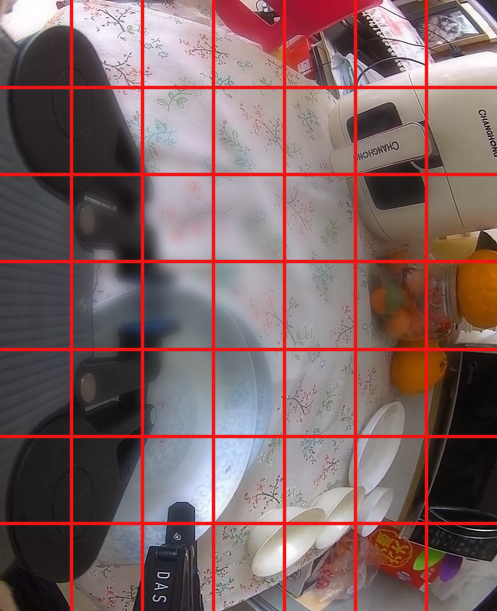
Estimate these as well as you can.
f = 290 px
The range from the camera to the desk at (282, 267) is 10.2 inches.
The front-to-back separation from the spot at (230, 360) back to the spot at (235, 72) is 1.7 inches.
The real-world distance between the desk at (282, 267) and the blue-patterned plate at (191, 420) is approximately 6.1 inches.
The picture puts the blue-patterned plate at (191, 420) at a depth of 7.3 inches.
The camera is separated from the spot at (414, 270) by 12.2 inches.
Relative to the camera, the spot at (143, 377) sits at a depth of 3.6 inches.
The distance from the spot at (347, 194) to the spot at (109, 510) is 14.4 inches.
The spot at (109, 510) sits 2.3 inches from the camera.
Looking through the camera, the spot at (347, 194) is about 12.5 inches away.
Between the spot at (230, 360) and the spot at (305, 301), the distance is 4.9 inches.
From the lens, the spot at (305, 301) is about 11.0 inches away.
